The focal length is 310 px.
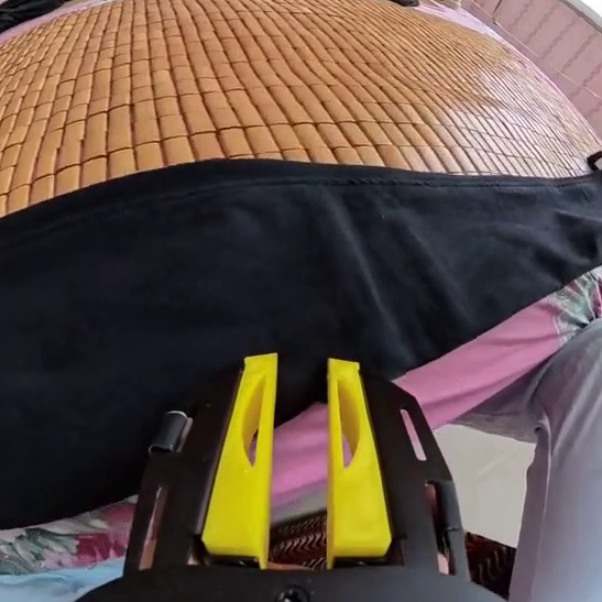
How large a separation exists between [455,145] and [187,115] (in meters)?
0.319

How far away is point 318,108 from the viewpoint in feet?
1.076

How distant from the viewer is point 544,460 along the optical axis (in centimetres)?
23.1

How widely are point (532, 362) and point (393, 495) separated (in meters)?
0.315

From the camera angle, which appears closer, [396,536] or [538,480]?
[396,536]

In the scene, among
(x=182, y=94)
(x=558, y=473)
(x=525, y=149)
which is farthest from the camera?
(x=525, y=149)

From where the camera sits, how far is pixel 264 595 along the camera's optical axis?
38 mm

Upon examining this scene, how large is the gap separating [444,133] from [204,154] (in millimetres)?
303

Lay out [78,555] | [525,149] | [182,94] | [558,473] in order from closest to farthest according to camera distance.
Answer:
[78,555]
[558,473]
[182,94]
[525,149]

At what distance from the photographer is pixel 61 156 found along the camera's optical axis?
0.780 ft

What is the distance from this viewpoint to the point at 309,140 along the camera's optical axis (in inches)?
11.74

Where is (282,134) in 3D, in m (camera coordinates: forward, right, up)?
(0.294, -0.019, 0.169)

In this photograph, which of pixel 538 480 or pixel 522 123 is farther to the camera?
pixel 522 123

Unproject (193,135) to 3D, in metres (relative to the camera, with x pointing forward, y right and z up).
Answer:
(0.271, -0.102, 0.162)

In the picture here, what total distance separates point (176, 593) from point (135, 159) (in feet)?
1.008

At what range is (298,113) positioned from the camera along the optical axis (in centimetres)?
31.7

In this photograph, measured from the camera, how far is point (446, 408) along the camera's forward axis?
230 mm

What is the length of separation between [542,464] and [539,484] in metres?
0.022

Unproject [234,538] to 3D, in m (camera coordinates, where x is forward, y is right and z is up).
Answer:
(0.053, -0.015, -0.051)

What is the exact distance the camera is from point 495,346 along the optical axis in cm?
25.3

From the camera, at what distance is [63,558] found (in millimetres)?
134

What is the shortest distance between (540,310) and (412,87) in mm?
369

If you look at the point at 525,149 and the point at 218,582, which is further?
the point at 525,149
